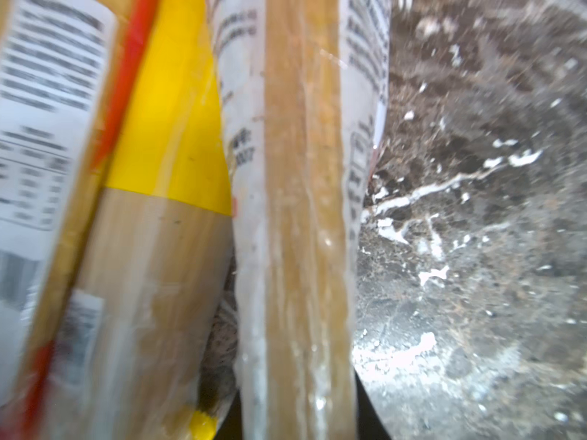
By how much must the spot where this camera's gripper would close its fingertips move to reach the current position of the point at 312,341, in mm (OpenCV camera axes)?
(0, -26, -49)

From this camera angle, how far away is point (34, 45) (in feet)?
0.330

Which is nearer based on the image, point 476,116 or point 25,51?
point 25,51

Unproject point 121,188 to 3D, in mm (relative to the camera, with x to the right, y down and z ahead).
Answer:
(-78, -14, 115)

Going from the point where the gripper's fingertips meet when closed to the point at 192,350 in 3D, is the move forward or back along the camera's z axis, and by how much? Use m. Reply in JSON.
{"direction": "forward", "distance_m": 0.027}

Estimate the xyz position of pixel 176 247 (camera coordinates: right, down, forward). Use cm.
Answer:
(-5.1, 1.1, 11.1)

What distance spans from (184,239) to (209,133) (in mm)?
47

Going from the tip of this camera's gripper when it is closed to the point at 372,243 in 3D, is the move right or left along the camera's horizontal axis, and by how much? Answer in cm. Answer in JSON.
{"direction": "right", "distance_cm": 4.5}

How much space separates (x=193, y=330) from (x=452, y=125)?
187mm

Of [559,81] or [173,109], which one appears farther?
[559,81]

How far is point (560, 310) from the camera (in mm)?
149

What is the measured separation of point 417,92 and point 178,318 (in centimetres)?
18.1

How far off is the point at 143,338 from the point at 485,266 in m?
0.188

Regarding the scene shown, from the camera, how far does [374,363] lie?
145 mm

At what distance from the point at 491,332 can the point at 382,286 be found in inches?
2.82

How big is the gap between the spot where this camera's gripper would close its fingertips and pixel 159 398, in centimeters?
6.8

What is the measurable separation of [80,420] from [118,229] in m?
0.077

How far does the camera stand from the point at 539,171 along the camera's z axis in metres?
0.153

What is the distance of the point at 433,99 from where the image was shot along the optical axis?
15.5 centimetres

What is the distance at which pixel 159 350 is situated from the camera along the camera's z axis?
0.108 metres

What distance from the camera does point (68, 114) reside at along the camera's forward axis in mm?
105

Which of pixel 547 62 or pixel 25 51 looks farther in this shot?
pixel 547 62

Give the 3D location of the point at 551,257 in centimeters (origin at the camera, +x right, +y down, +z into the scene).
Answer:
(16.2, 2.2, 15.0)

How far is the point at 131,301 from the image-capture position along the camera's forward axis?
0.360ft

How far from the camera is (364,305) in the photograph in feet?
0.482
